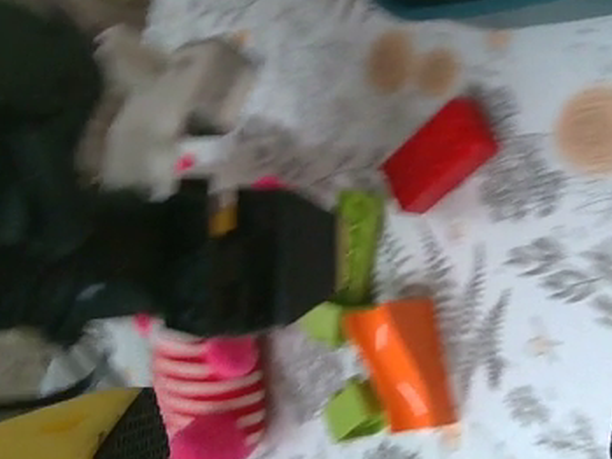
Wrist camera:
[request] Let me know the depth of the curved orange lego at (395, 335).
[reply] 13.5in
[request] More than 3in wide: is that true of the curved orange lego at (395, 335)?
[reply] no
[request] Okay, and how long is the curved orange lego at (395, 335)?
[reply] 2.6in
